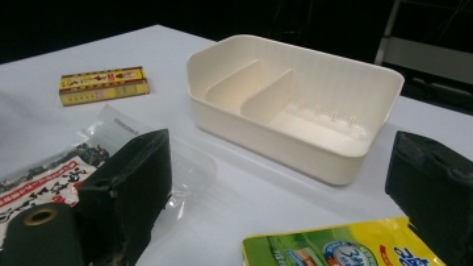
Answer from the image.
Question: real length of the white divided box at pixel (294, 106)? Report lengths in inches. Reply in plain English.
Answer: Based on the photo, the length of the white divided box at pixel (294, 106) is estimated at 10.1 inches.

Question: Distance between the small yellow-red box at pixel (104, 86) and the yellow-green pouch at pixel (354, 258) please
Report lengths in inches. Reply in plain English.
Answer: The Euclidean distance from the small yellow-red box at pixel (104, 86) to the yellow-green pouch measures 15.5 inches.

